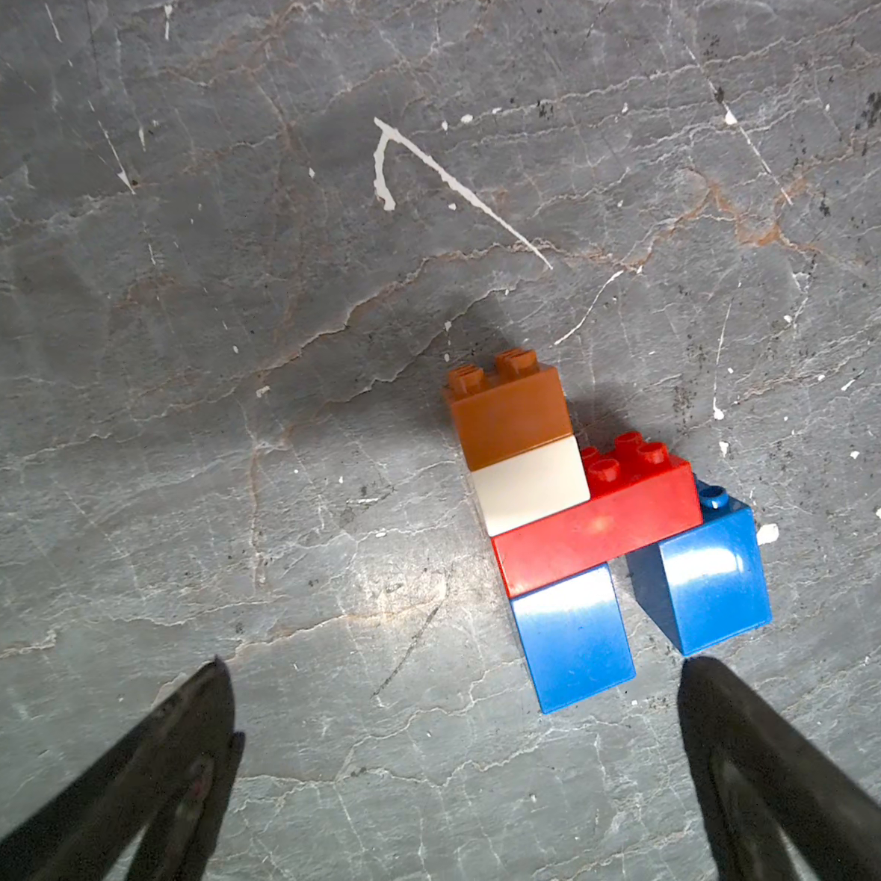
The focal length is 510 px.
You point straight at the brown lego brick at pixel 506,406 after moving 12 mm to the right and 28 mm up.
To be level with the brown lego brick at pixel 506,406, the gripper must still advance 62 mm.
